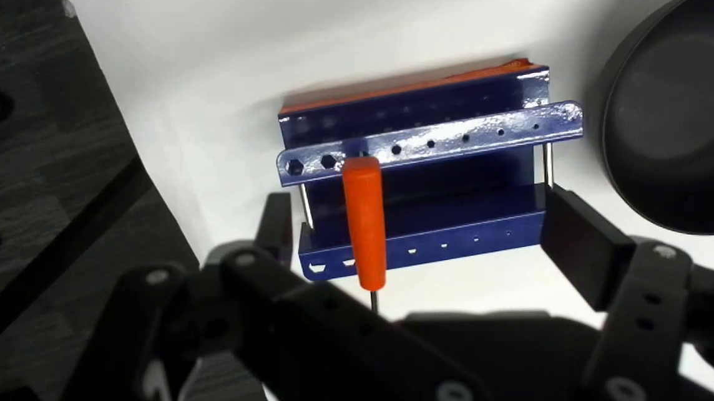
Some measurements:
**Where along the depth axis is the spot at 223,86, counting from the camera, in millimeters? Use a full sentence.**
From where the picture was taken, the spot at 223,86 is about 344 millimeters away.

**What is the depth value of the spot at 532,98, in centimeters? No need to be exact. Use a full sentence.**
In camera coordinates, the spot at 532,98 has a depth of 31 centimeters.

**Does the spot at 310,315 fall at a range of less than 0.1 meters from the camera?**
yes

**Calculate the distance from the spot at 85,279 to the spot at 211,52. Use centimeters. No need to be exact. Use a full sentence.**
The real-world distance between the spot at 85,279 and the spot at 211,52 is approximately 143 centimeters.

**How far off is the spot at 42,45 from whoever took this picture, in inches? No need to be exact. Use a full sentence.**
The distance between the lens and the spot at 42,45 is 46 inches.

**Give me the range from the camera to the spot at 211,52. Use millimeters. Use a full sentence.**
From the viewpoint of this photo, the spot at 211,52 is 336 millimeters away.

